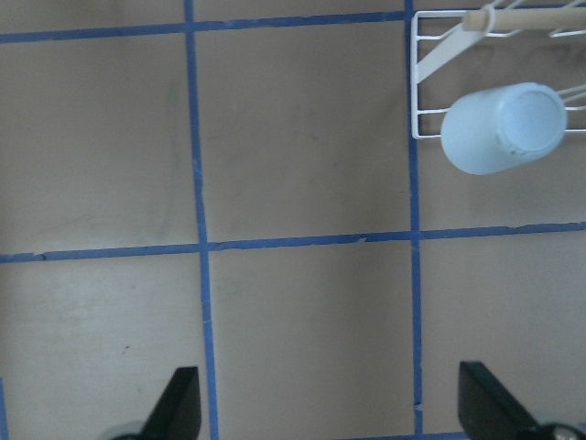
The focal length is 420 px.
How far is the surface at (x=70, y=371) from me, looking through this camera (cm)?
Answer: 48.6 centimeters
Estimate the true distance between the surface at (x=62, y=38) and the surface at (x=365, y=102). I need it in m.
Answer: 0.335 meters
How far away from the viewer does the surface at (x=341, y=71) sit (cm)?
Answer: 46.0 centimeters
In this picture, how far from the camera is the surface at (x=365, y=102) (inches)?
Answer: 18.2 inches
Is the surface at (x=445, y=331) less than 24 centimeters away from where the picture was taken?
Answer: no
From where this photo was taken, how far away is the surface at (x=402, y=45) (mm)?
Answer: 459 millimeters
